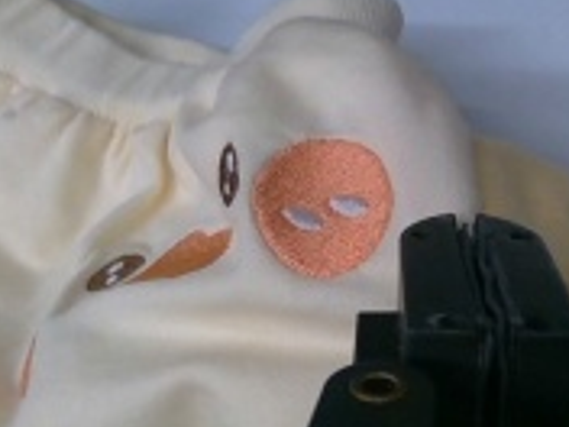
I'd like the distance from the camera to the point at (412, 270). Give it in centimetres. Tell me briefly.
Around 8.8 cm.
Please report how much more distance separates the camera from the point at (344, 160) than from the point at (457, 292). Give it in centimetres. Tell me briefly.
6.4 cm.
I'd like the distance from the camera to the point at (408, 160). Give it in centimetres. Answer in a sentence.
The point at (408, 160) sits about 13.3 cm away.
